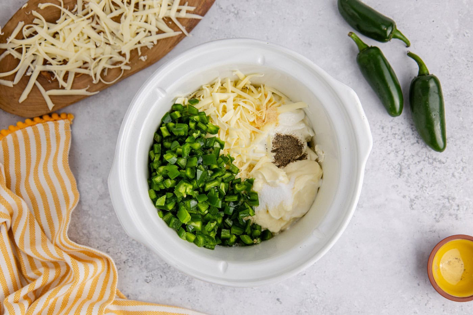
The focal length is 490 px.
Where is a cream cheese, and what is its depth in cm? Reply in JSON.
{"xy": [287, 179], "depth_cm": 47.5}
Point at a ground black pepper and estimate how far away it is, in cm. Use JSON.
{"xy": [287, 149], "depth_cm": 48.2}
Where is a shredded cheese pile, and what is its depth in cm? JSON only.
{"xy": [242, 116], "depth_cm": 47.8}
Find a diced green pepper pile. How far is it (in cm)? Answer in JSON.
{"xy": [200, 183], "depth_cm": 45.5}
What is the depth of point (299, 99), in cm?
48.1
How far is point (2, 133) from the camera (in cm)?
52.5
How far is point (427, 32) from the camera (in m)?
0.54
